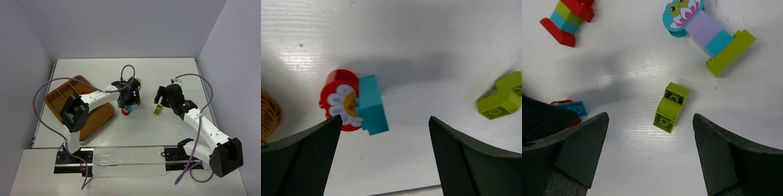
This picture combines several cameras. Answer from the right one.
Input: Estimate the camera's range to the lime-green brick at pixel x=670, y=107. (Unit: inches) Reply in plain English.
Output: Seen from the camera, the lime-green brick at pixel x=670, y=107 lies at a depth of 9.0 in.
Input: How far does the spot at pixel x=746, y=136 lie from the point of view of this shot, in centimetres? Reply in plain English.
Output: Along the camera's viewing axis, the spot at pixel x=746, y=136 is 22.9 cm out.
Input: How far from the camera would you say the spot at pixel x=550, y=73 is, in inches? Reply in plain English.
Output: The spot at pixel x=550, y=73 has a depth from the camera of 13.2 in.
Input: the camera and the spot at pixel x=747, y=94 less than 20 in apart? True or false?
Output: true
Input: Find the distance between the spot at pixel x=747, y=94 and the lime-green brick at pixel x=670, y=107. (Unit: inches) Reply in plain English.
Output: As the crow flies, the spot at pixel x=747, y=94 to the lime-green brick at pixel x=670, y=107 is 4.4 in.
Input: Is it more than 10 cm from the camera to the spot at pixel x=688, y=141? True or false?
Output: true
